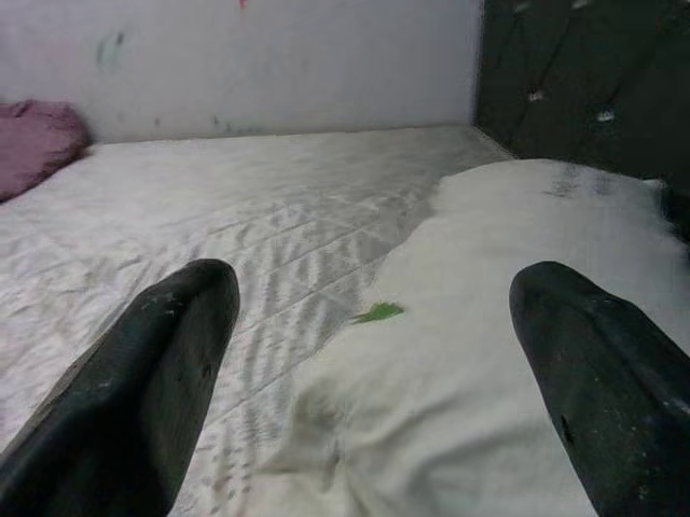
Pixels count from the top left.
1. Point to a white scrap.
can't see any white scrap
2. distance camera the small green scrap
38.3 cm
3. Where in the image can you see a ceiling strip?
not found
